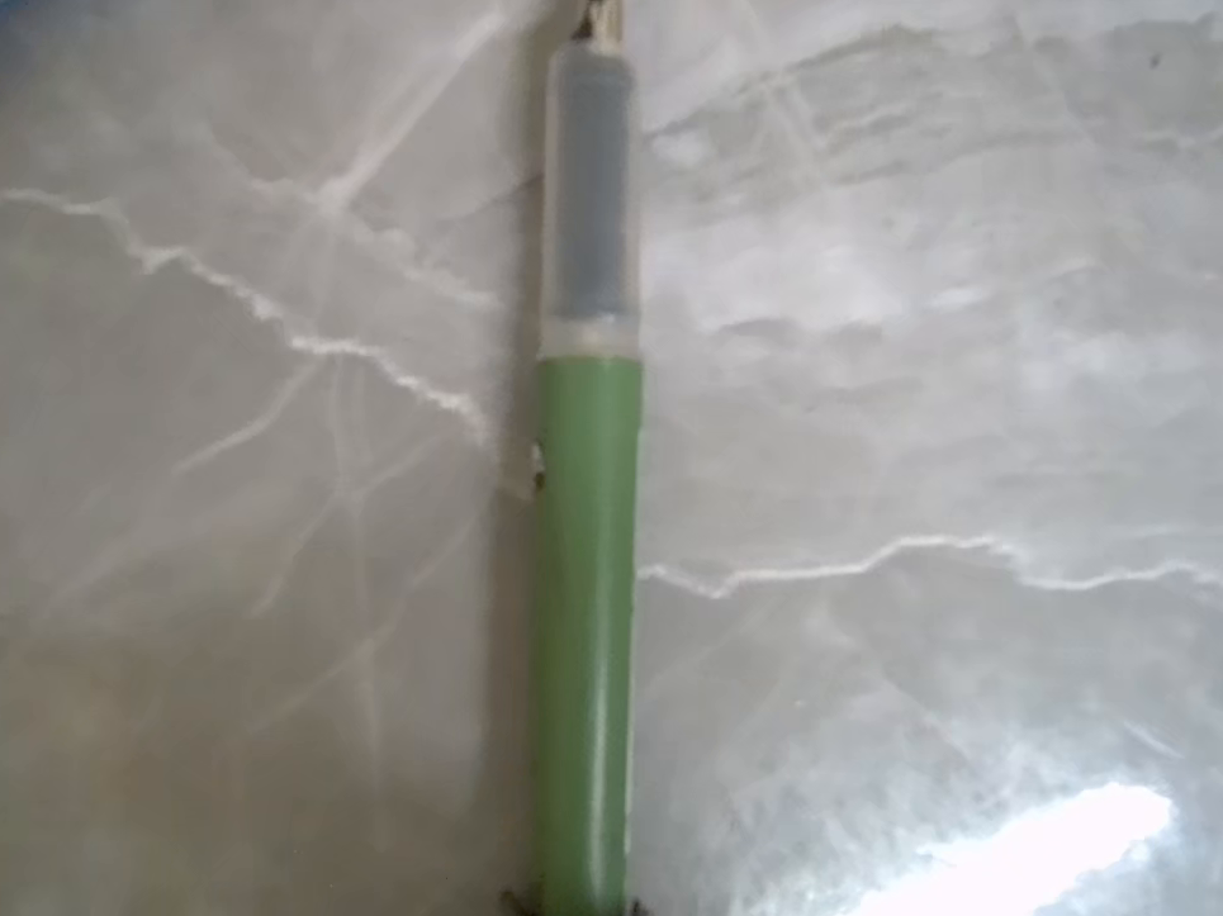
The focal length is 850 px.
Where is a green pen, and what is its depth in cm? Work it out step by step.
Pixel: (589, 376)
Edge pixels: (536, 538), (634, 541)
Size in the image = sqrt((634 - 536)^2 + (541 - 538)^2) = 98 px
Physical size: about 1.1 cm
Depth = focal length * physical size / size in the image = 850 * 1.1 / 98 = 9.5 cm
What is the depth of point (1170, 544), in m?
0.104
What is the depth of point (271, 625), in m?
0.096
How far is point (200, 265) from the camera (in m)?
0.095
